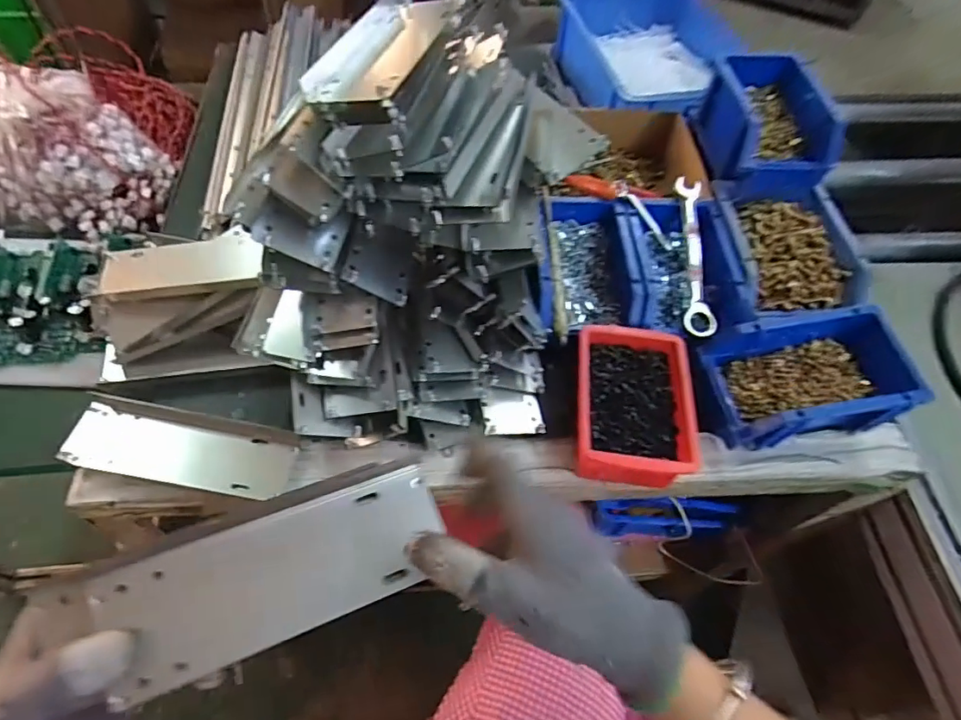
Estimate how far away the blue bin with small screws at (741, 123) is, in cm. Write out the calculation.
Endpoints: (691, 125), (845, 125)
Real size ~ 17.5 cm
Size in the image = 845 - 691 = 154 px
Focal length ~ 530 px
Depth = focal length * real size / size in the image = 530 * 17.5 / 154 = 60.2 cm
